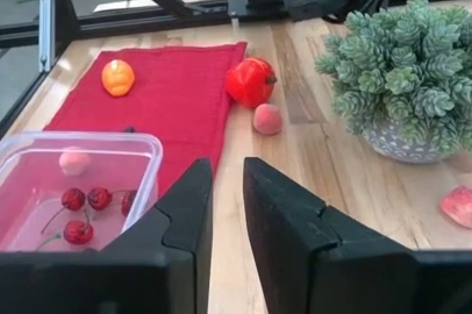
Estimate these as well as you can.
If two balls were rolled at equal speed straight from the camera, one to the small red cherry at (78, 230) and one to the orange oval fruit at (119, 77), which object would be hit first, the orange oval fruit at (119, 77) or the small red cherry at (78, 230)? The small red cherry.
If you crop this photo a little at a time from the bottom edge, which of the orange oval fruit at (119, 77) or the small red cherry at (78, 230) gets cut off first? The small red cherry.
